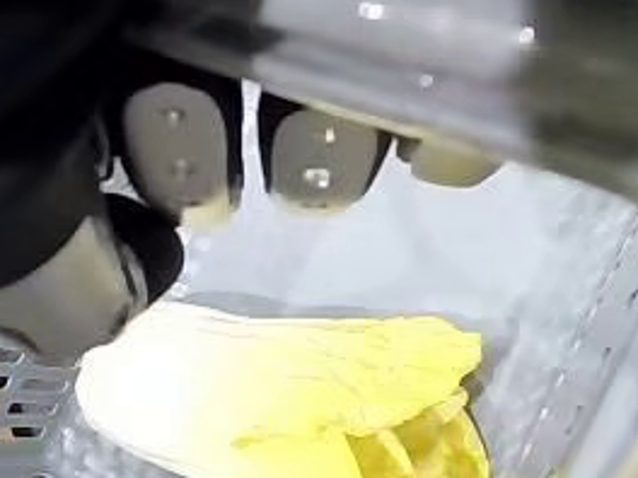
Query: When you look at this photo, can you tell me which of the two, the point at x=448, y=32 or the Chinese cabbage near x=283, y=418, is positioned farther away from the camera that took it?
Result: The Chinese cabbage near x=283, y=418 is more distant.
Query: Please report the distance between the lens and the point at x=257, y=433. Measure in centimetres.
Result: Roughly 30.9 cm.
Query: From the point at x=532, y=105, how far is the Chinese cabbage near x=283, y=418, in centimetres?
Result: Roughly 25.9 cm.
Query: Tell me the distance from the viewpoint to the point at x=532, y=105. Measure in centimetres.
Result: 6.9 cm, roughly.
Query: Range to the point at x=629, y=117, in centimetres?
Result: Depth: 6.7 cm.
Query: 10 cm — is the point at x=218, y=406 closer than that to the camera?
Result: no
